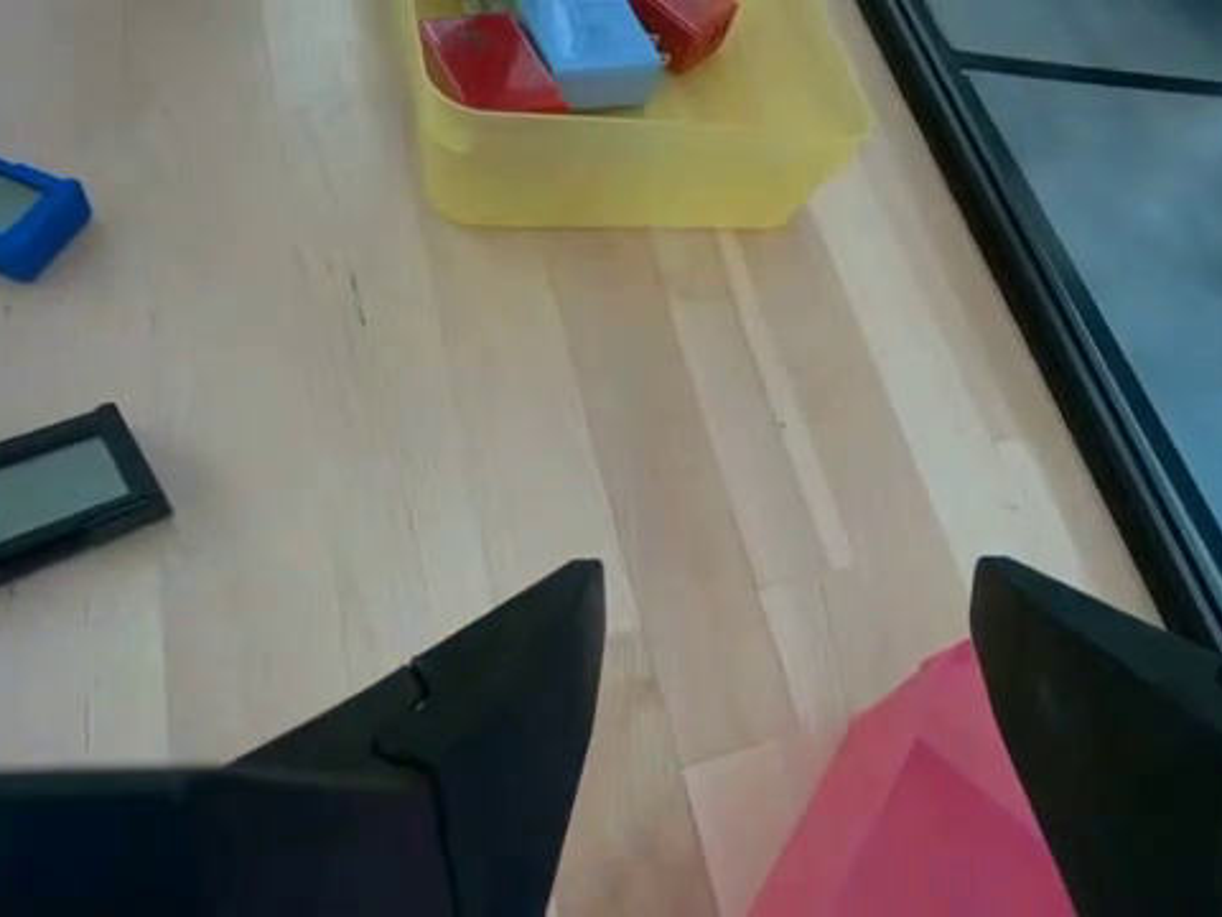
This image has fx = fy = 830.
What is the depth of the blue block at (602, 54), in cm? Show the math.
True span ≈ 5.4 cm
Opposite edges: (540, 54), (658, 54)
Apparent span = 658 - 540 = 118 px
Distance from the camera = focal length · true span / apparent span = 830 · 5.4 / 118 = 38.0 cm
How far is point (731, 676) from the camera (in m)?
0.292
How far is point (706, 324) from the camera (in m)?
0.358
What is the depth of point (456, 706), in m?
0.066
